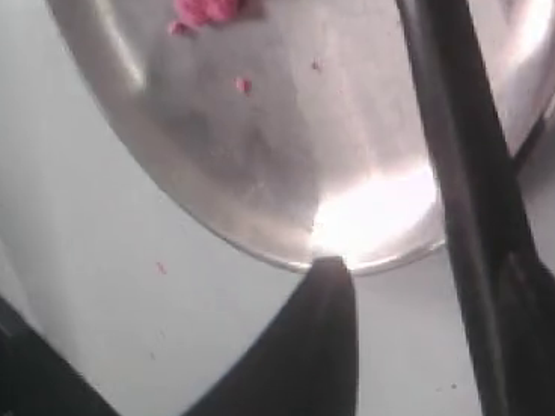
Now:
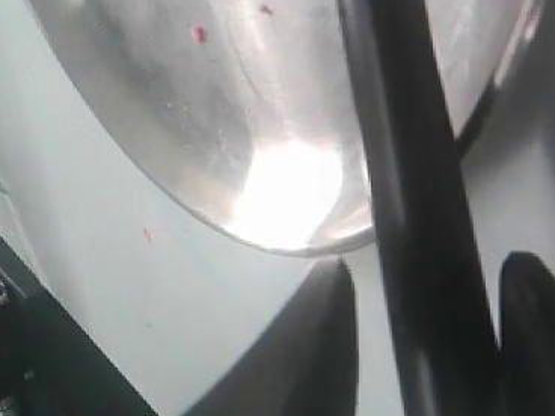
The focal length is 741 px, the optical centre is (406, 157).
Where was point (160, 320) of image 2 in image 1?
[167, 352]
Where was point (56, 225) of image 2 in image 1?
[55, 263]
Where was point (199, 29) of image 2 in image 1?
[246, 82]
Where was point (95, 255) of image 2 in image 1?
[98, 291]
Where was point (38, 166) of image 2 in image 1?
[41, 206]
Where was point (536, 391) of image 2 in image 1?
on the gripper
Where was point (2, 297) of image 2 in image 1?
out of view
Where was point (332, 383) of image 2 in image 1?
on the gripper
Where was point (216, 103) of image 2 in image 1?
[257, 147]
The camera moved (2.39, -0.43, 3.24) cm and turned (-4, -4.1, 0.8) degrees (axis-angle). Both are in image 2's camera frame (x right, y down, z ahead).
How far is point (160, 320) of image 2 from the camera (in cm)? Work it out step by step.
Same point in image 1: (167, 352)
Lens distortion: small
Corrected for the turn = (167, 352) rotated by (4, 4.1, -0.8) degrees = (230, 297)
Shift in x = 230 - 160 = 70 px
Pixels from centre = 230 - 406 = -176 px
Depth = (focal length * move right - pixels from centre * move ahead) / shift = (741 * 2.39 - (-176) * 3.24) / 70 = (1770.99 - (-570.24)) / 70 = 2341.23 / 70 = 33.4 cm
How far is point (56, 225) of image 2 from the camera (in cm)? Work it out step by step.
Same point in image 1: (55, 263)
Lens distortion: small
Corrected for the turn = (55, 263) rotated by (4, 4.1, -0.8) degrees = (121, 213)
Shift in x = 121 - 56 = 65 px
Pixels from centre = 121 - 406 = -285 px
Depth = (focal length * move right - pixels from centre * move ahead) / shift = (741 * 2.39 - (-285) * 3.24) / 65 = (1770.99 - (-923.4)) / 65 = 2694.39 / 65 = 41.5 cm
